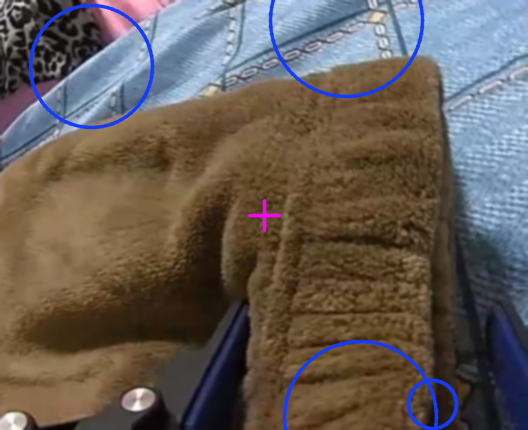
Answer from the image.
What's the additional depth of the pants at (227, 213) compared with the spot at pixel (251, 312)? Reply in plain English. Roughly 2.0 centimeters farther from the camera.
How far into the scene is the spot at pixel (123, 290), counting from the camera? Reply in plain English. 13.8 centimeters from the camera.
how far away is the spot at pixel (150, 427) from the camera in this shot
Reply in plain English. Depth: 7.4 centimeters.
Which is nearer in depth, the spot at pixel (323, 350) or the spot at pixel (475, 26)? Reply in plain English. It looks like the spot at pixel (323, 350) is nearer.
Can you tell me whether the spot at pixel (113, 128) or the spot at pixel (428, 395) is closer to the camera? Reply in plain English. The spot at pixel (428, 395) sits closer.
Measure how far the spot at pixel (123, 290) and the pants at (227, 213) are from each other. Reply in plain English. It comes to 4.9 centimeters.
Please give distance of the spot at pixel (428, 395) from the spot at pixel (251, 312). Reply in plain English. Best guess: 4.0 centimeters.
